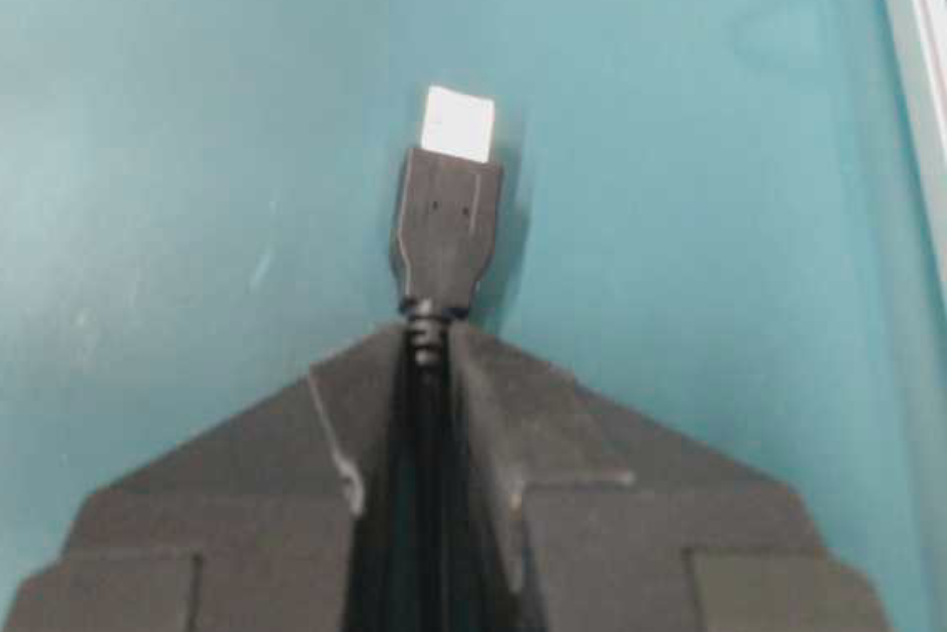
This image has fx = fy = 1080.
The plug is roughly fifteen millimetres across.
Relative to the camera, the plug sits at a depth of one hundred sixty-three millimetres.
